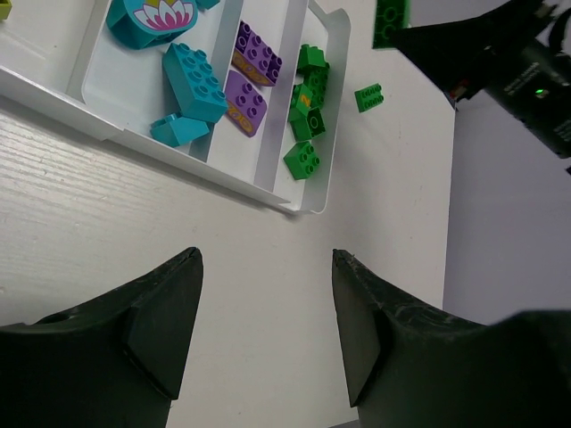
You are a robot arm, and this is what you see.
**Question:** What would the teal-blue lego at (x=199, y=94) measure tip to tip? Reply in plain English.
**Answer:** The overall length of the teal-blue lego at (x=199, y=94) works out to 66 mm.

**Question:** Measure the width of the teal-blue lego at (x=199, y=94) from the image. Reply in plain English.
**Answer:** From the image, the width of the teal-blue lego at (x=199, y=94) is estimated at 33 mm.

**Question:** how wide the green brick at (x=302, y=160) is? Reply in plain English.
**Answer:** In reality, the green brick at (x=302, y=160) is 35 mm wide.

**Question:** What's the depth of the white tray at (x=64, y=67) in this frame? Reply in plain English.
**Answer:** From the lens, the white tray at (x=64, y=67) is about 240 mm away.

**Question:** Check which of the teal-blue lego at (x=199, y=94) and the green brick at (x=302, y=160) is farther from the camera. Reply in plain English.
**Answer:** Looking at the teal-blue lego at (x=199, y=94) and the green brick at (x=302, y=160), the one further back is the green brick.

